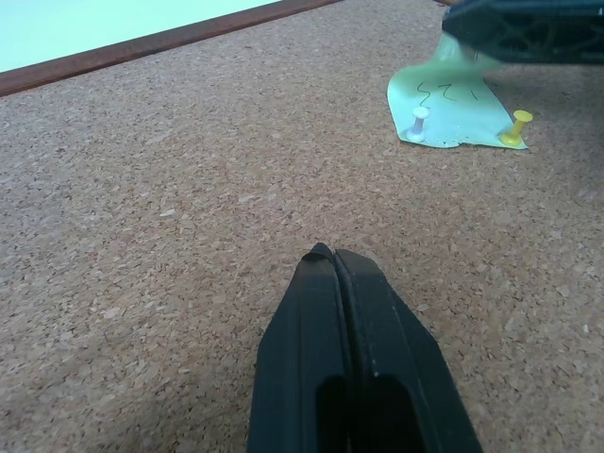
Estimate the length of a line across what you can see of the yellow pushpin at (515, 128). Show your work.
Actual size ≈ 1.4 cm
Edges: (507, 145), (525, 111)
Apparent size = √((525 − 507)² + (145 − 111)²) = 38 px
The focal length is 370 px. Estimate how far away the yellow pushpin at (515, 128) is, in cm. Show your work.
Distance from the camera = focal length × actual size / apparent size = 370 × 1.4 / 38 = 13.6 cm
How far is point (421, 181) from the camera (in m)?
0.129
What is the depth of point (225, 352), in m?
0.088
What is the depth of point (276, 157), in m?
0.135
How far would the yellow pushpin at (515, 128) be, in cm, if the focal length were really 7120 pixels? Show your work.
Distance from the camera = focal length × actual size / apparent size = 7120 × 1.4 / 38 = 262.3 cm
